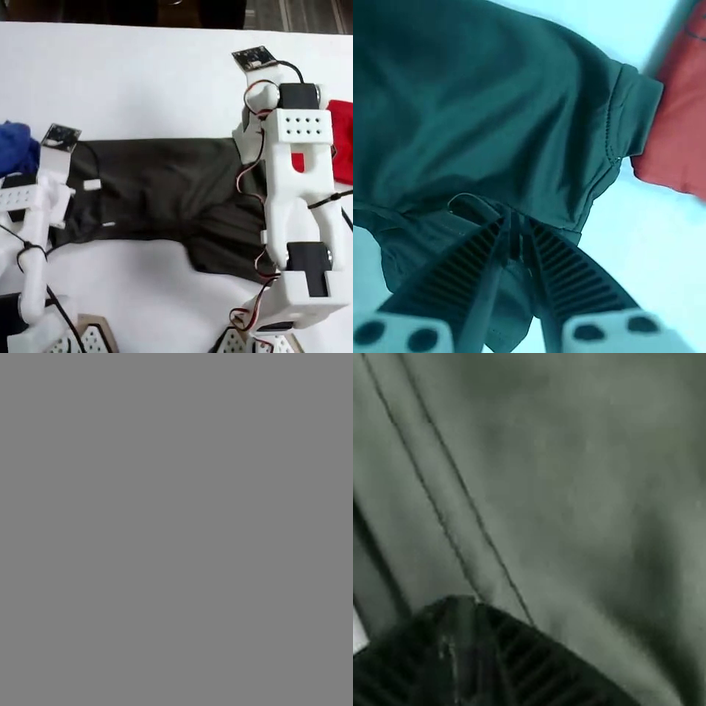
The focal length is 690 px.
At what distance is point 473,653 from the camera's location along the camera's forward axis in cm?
12.2

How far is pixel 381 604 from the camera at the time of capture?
13.1 centimetres

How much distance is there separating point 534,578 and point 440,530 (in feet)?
0.066

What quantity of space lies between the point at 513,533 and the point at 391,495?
2.4cm

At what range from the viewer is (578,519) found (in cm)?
13.1

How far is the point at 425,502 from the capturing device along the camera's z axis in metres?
0.125

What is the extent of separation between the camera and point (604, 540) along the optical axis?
0.433 feet

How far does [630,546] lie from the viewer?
0.132 m

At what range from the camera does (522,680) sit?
0.339 ft

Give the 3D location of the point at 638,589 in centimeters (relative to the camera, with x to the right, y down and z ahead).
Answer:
(2.1, 1.2, 13.3)

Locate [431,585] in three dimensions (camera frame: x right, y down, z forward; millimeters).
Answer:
(-18, 10, 127)

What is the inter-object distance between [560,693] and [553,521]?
0.039 m

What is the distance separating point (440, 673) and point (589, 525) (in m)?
0.040

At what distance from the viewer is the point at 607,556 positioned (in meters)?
0.132

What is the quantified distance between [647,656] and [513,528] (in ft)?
0.120

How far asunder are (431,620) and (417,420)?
0.036 meters

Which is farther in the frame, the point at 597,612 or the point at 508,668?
the point at 597,612

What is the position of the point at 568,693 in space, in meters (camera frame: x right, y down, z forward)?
(0.006, 0.024, 0.101)

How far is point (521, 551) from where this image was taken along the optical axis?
0.129m
